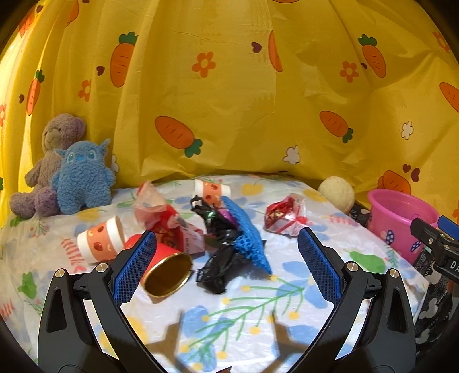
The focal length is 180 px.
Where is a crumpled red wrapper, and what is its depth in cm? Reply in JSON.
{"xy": [284, 217], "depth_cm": 30.3}
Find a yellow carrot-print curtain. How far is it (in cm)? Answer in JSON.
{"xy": [229, 86], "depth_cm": 41.7}
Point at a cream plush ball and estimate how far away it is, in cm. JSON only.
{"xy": [337, 192], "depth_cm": 47.0}
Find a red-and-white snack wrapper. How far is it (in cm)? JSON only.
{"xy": [169, 218], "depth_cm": 20.9}
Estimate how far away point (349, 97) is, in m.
0.475
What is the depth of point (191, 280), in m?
0.214
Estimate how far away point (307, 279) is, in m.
0.211
